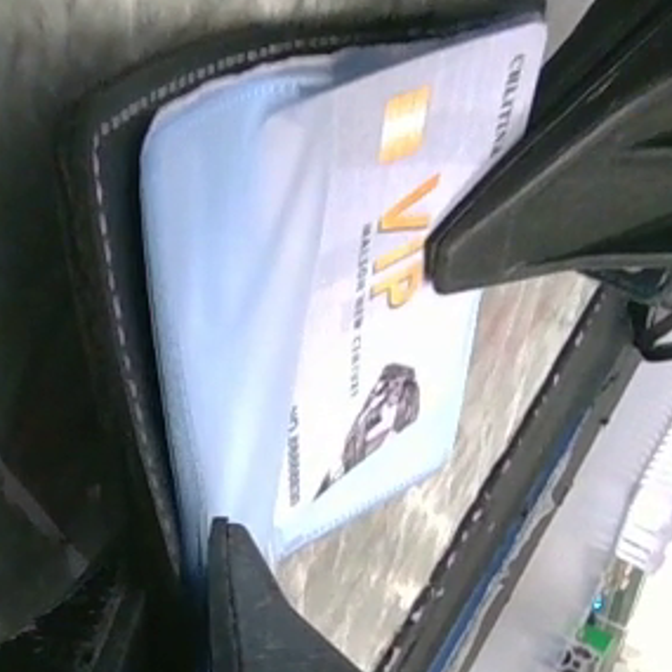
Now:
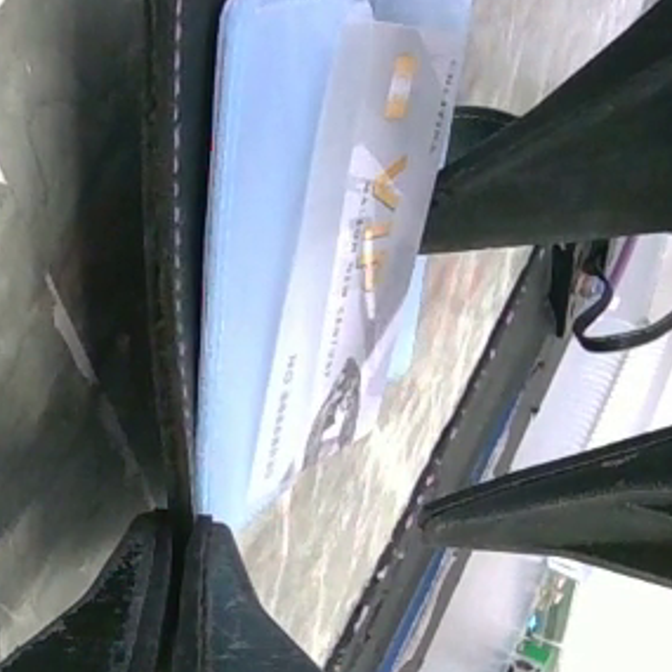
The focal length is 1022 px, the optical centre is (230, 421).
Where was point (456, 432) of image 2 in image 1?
[509, 464]
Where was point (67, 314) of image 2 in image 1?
[20, 484]
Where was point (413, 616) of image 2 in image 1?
[454, 643]
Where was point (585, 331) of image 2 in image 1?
[663, 338]
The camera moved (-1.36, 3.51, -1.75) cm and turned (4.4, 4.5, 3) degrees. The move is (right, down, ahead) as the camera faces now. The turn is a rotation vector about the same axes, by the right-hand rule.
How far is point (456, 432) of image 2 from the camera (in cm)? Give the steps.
In image 1: (509, 464)
Lens distortion: small
With the camera's turn undone = (509, 464) rotated by (-4.4, -4.5, -3) degrees = (430, 529)
Disparity in y = 529 − 432 = 97 px
Pixels from centre = 529 − 421 = 108 px
Depth = (focal length × move down − pixels from centre × move ahead) / disparity = (1022 × 3.51 − 108 × (-1.75)) / 97 = (3587.22 − (-189)) / 97 = 3776.22 / 97 = 38.9 cm
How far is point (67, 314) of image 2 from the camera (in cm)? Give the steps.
In image 1: (20, 484)
Lens distortion: small
With the camera's turn undone = (20, 484) rotated by (-4.4, -4.5, -3) degrees = (-62, 579)
Disparity in y = 579 − 314 = 265 px
Pixels from centre = 579 − 421 = 158 px
Depth = (focal length × move down − pixels from centre × move ahead) / disparity = (1022 × 3.51 − 158 × (-1.75)) / 265 = (3587.22 − (-276.5)) / 265 = 3863.72 / 265 = 14.6 cm
